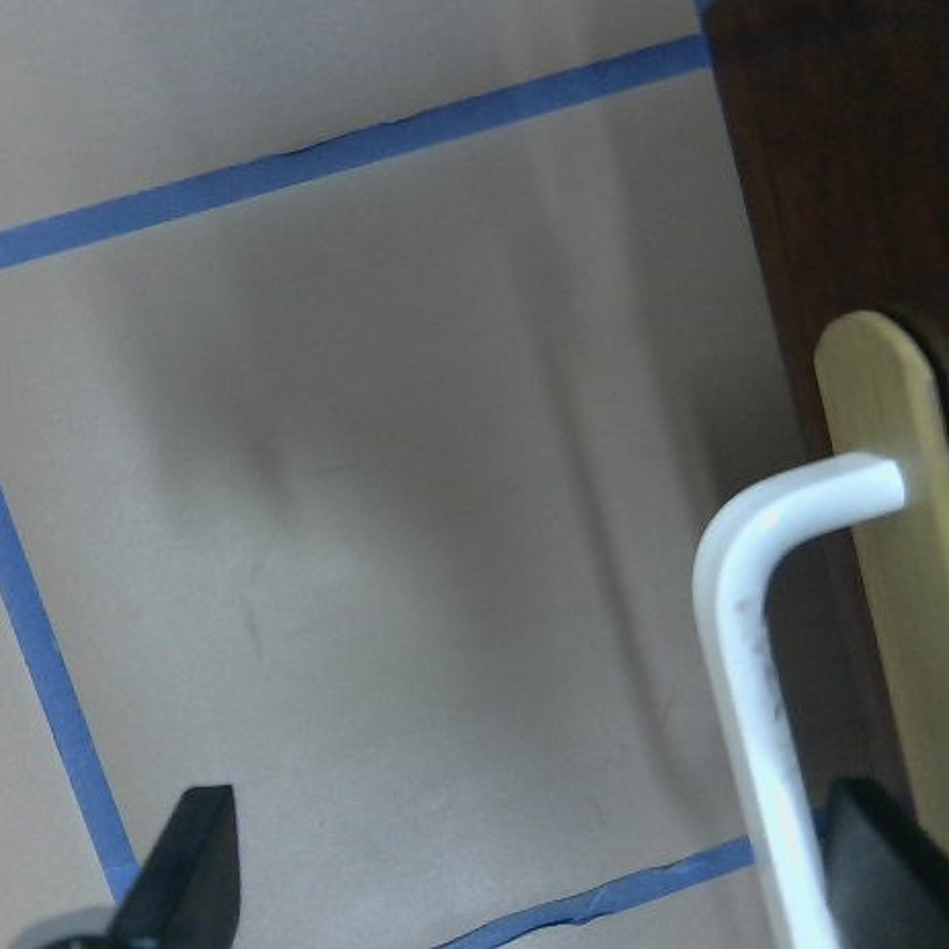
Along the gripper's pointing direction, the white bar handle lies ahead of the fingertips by 7 mm.
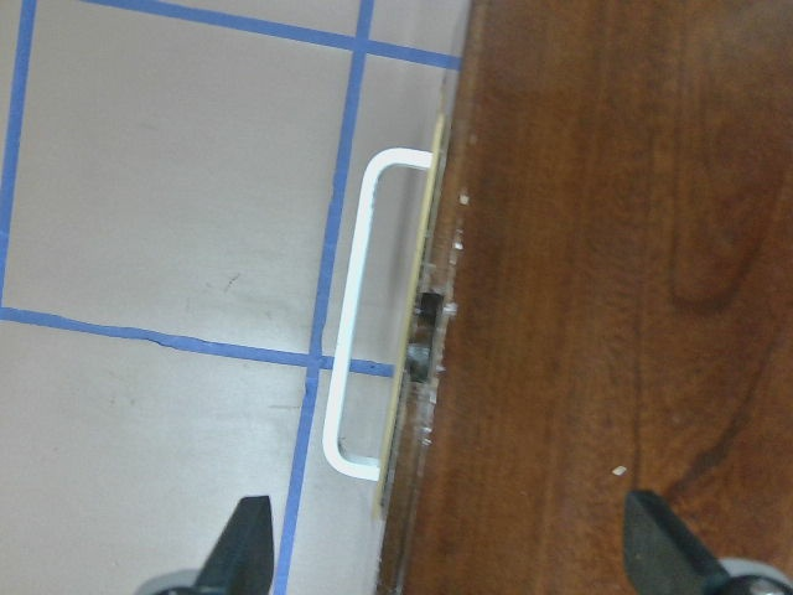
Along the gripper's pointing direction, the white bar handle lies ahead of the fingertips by 127 mm.
